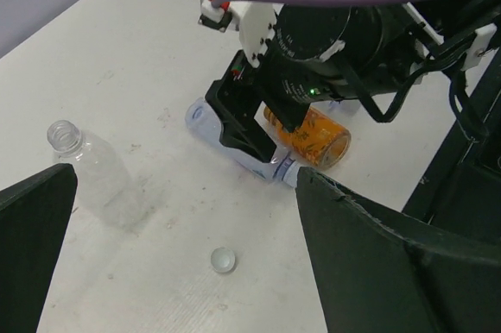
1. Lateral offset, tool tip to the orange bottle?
15.7 centimetres right.
